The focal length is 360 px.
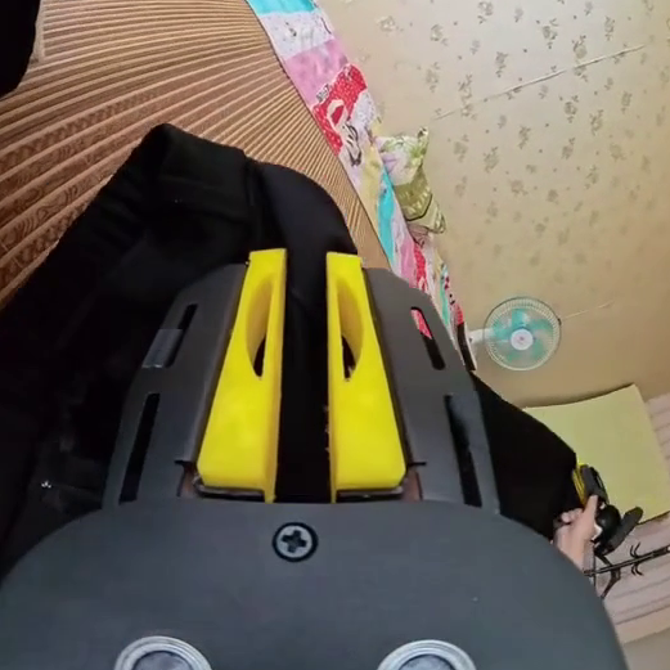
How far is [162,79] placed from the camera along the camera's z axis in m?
0.312

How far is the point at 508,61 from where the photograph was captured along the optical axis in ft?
3.971

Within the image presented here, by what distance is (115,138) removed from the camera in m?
0.255

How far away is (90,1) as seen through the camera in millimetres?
210

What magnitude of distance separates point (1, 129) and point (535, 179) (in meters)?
2.046

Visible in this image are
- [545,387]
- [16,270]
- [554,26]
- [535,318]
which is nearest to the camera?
[16,270]

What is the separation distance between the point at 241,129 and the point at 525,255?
6.432 feet

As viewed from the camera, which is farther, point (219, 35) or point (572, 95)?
point (572, 95)

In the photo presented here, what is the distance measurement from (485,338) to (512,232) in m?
0.643

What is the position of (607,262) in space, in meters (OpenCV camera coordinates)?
(1.712, -0.359, 1.866)

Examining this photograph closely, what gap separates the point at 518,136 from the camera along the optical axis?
146.3 cm

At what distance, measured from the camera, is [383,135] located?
1.474 m

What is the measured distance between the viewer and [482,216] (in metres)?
1.808

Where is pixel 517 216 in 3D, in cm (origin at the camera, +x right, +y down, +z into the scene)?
(101.8, -60.7, 177.3)

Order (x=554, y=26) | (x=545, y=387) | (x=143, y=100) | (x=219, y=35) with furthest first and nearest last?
(x=545, y=387) > (x=554, y=26) > (x=219, y=35) > (x=143, y=100)

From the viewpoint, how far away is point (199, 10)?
388 mm

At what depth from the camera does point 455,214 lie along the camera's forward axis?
1.820 meters

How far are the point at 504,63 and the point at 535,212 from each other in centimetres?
81.9

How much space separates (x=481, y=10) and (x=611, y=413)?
3026 millimetres

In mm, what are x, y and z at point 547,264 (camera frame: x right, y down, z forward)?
(1291, -373, 1953)

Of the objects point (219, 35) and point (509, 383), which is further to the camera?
point (509, 383)

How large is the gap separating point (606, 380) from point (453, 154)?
2.363 metres
